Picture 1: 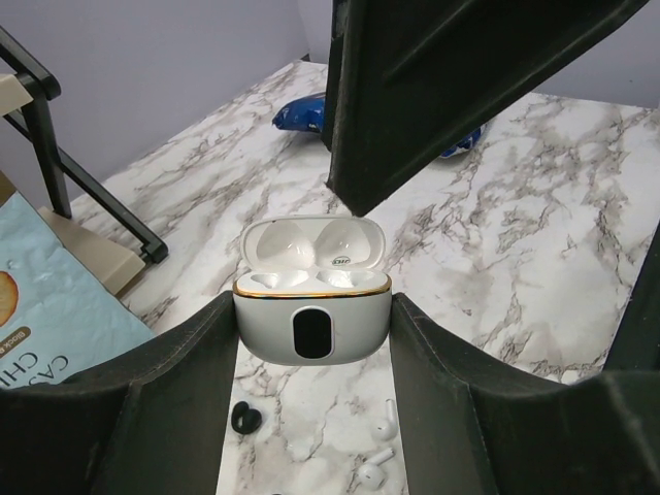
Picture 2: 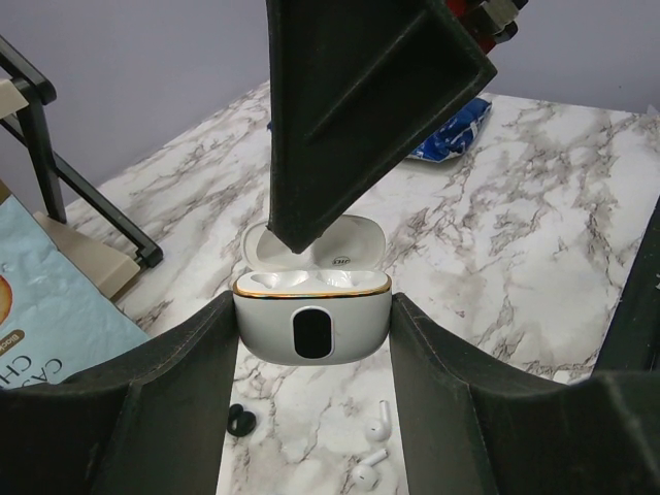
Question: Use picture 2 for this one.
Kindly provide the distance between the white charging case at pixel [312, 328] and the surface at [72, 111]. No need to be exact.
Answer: 65 centimeters

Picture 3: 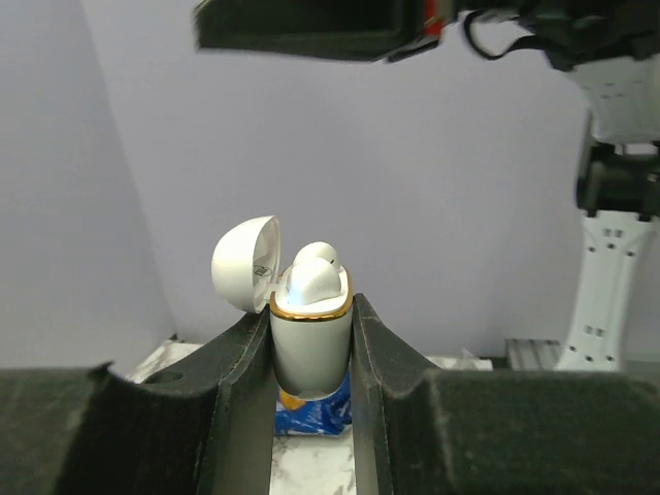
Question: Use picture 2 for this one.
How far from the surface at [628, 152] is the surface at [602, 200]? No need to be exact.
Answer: 10 centimeters

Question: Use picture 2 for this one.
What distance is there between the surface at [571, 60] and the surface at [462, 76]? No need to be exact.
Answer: 62 centimeters

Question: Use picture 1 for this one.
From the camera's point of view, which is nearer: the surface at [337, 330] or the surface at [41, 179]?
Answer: the surface at [337, 330]

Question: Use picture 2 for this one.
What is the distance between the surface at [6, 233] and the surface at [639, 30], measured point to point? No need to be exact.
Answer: 73 centimeters

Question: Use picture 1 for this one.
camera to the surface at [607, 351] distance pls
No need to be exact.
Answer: 32 centimeters

